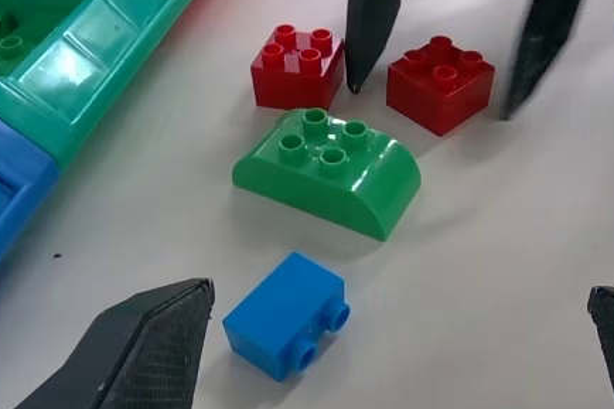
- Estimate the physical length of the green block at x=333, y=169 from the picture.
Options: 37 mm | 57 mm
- 57 mm
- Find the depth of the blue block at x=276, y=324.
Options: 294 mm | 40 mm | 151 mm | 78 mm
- 151 mm
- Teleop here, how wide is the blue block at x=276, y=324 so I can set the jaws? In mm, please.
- 23 mm
